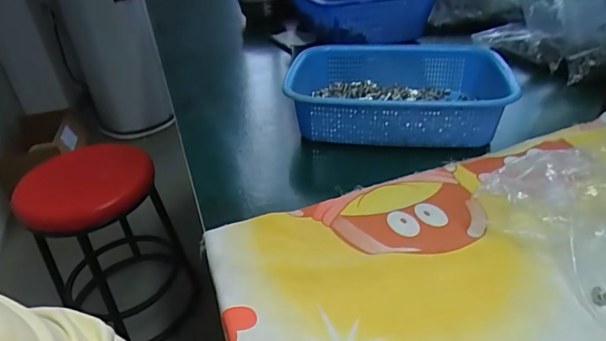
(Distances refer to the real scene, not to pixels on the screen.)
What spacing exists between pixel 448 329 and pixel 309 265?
12.5cm

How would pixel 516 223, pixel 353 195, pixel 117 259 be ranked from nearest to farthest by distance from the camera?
pixel 516 223, pixel 353 195, pixel 117 259

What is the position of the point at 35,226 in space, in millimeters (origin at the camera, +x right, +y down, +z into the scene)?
(-638, 134, 1011)

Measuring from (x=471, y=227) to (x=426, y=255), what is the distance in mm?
57

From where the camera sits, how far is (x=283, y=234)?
0.415 m

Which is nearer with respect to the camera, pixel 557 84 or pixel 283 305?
pixel 283 305

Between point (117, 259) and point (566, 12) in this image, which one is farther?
point (117, 259)

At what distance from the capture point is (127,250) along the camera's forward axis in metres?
1.493

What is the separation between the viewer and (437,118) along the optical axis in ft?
1.611

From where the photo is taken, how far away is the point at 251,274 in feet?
1.236

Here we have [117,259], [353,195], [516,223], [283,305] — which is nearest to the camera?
[283,305]

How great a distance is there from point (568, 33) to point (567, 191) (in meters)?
0.427

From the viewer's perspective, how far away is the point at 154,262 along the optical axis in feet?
4.839

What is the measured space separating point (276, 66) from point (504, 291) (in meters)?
0.699

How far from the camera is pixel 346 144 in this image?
0.543 m

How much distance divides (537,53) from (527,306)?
510 millimetres

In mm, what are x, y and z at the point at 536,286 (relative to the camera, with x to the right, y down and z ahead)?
(188, 93, 340)

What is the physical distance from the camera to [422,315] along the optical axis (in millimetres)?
326

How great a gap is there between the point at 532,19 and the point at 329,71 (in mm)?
368

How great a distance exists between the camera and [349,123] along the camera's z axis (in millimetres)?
528

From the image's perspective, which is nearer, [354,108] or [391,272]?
[391,272]

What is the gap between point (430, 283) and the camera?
34.7cm

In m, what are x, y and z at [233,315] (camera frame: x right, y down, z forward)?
(-0.056, 0.118, 0.343)
